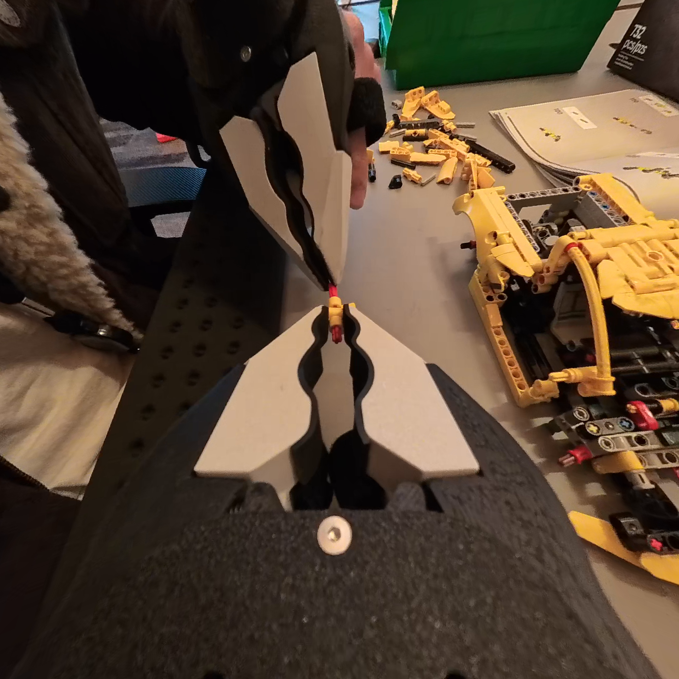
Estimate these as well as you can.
Prompt: Work out which of the surface at column 155, row 565 and the surface at column 586, row 108 is closer to the camera.
A) the surface at column 155, row 565 B) the surface at column 586, row 108
Response: A

Prompt: Work out which of the surface at column 159, row 159 and the surface at column 450, row 659 is closer to the camera.
A) the surface at column 450, row 659 B) the surface at column 159, row 159
Response: A

Prompt: Work out which of the surface at column 536, row 59 and the surface at column 415, row 333 is closer to the camera.
A) the surface at column 415, row 333 B) the surface at column 536, row 59
Response: A

